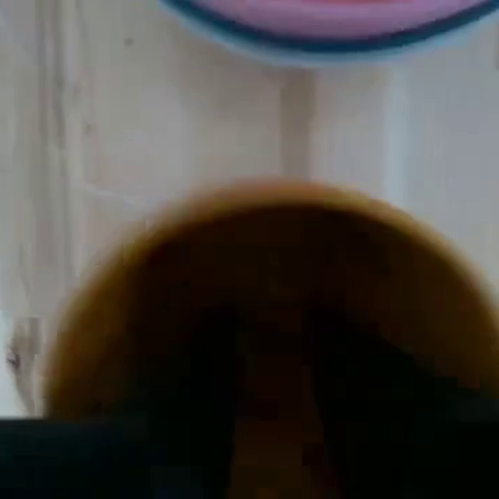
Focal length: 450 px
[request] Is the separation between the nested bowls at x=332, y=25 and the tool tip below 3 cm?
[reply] no
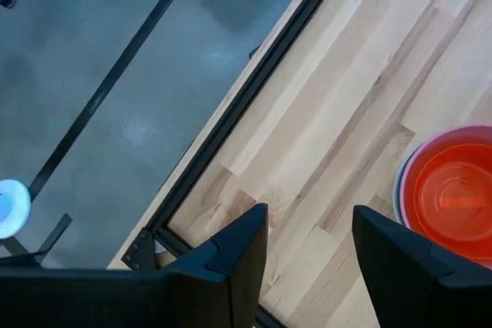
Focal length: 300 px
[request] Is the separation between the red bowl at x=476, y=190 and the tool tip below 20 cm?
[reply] no
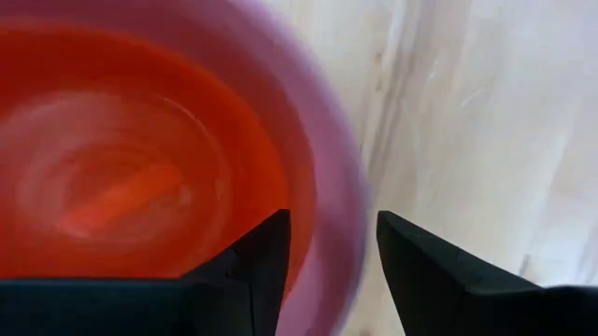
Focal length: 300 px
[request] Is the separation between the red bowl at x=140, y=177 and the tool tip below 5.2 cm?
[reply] no
